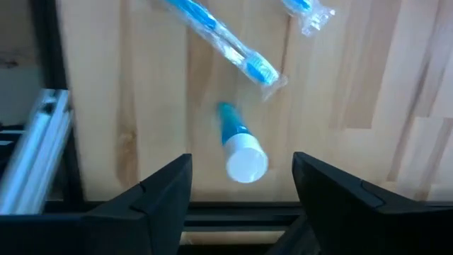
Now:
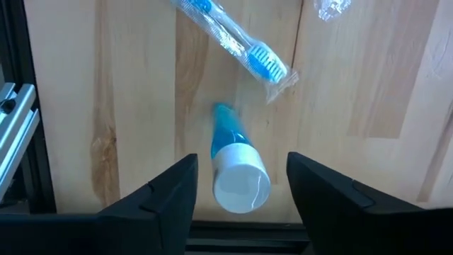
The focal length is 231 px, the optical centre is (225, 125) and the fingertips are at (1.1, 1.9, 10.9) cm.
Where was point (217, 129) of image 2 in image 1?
[225, 123]
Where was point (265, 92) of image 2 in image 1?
[261, 93]
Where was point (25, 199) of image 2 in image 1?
[61, 188]
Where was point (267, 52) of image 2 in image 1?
[262, 61]
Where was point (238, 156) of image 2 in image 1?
[243, 143]
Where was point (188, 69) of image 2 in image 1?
[197, 75]
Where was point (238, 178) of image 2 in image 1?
[245, 159]
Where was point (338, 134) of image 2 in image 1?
[321, 127]
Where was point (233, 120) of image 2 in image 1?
[236, 116]
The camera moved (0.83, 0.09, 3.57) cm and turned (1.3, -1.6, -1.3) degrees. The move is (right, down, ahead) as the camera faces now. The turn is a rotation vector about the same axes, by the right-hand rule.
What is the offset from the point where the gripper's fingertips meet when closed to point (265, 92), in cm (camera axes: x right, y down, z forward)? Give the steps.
Match in image 1: (261, 93)
Lens distortion: small
Corrected for the turn = (261, 93) rotated by (-1.3, 1.6, 1.3) degrees = (268, 99)
Parallax in y = 99 - 92 = 7 px, too small to triangulate
Depth by eye ≈ 16.6 cm
Right of the camera = (x - centre x) · depth / focal length = (265 - 225) · 16.6 / 231 = 2.9 cm
Down from the camera = (y - centre y) · depth / focal length = (92 - 125) · 16.6 / 231 = -2.4 cm
From the fingertips = (right, down, depth) - fingertips = (2.9, -2.4, 16.6) - (1.1, 1.9, 10.9) = (1.8, -4.3, 5.7) cm
Between the fingers? no
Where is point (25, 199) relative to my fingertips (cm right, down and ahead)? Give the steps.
Match in image 1: (61, 188)
Lens distortion: small
Corrected for the turn = (61, 188) rotated by (-1.3, 1.6, 1.3) degrees = (68, 189)
Parallax in x = 68 - 25 = 43 px
Pixels from centre = 68 - 225 = -157 px
Depth = (focal length · move right - pixels from centre · move ahead) / parallax = (231 · 0.83 - (-157) · 3.57) / 43 = (191.73 - (-560.49)) / 43 = 752.22 / 43 = 17.5 cm
Right of the camera ≈ -15.3 cm
Down from the camera ≈ 5.7 cm
From the fingertips = (right, down, depth) - fingertips = (-15.3, 5.7, 17.5) - (1.1, 1.9, 10.9) = (-16.4, 3.8, 6.6) cm
Between the fingers? no
